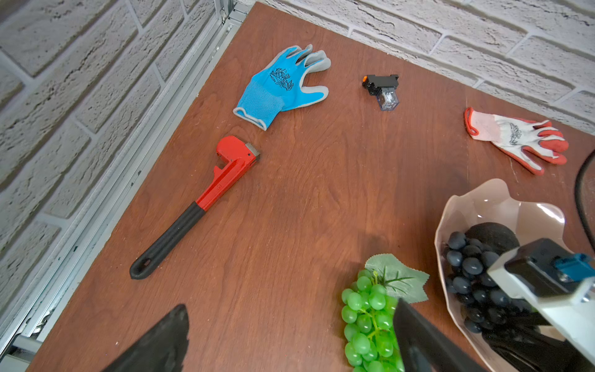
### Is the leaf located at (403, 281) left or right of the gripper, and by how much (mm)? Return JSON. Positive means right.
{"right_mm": 142}

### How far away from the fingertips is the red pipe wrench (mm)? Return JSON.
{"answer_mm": 262}

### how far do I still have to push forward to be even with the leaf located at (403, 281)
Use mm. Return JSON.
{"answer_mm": 128}

